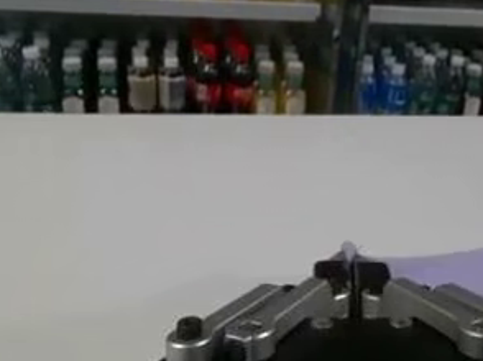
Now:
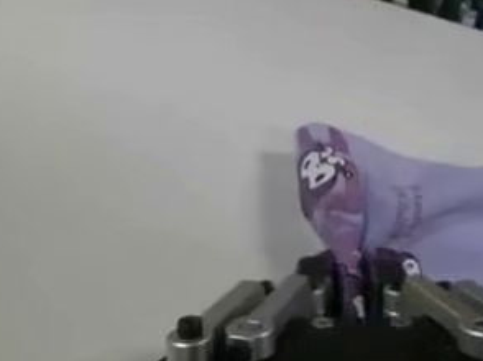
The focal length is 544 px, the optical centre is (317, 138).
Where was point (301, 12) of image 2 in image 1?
[220, 166]
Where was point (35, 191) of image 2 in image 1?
out of view
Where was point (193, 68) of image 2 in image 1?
[109, 327]
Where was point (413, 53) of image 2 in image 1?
[365, 176]
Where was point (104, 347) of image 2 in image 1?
out of view
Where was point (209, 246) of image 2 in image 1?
out of view
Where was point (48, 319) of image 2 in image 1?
out of view
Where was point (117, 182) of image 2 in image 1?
out of view
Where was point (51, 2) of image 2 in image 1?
out of view
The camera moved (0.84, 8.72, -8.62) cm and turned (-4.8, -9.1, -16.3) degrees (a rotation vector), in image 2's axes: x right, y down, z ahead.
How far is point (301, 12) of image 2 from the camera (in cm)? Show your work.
In image 1: (220, 166)
Lens distortion: small
Without the rotation = (220, 166) rotated by (4.8, 9.1, 16.3) degrees = (309, 105)
Shift in y = 105 - 12 = 93 px
Pixels from centre = 105 - 138 = -33 px
Depth = (focal length · move down - pixels from centre · move ahead) / shift = (544 · 8.72 - (-33) · (-8.62)) / 93 = (4743.68 - 284.46) / 93 = 4459.22 / 93 = 47.9 cm
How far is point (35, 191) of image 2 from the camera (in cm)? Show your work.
In image 1: out of view, so can't triangulate
Depth ≈ 22.9 cm
